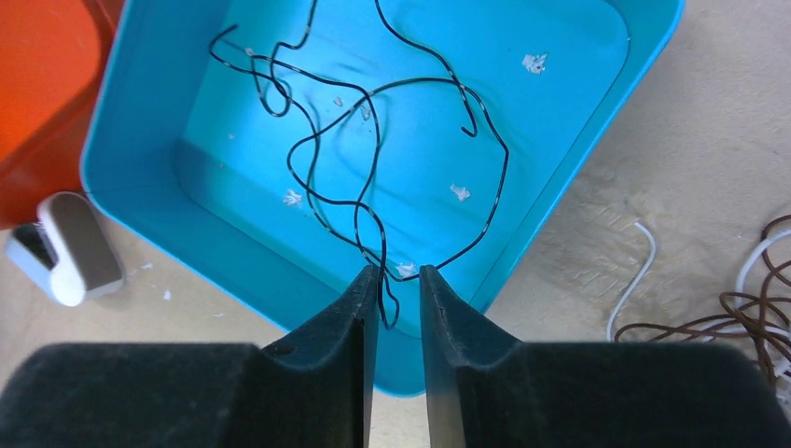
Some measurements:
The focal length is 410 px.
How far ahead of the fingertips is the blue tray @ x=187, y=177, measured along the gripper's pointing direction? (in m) 0.087 m
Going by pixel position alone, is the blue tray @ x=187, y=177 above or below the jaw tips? above
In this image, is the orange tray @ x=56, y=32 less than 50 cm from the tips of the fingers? yep
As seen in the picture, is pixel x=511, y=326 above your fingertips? nope
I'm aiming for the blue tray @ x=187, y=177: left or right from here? left
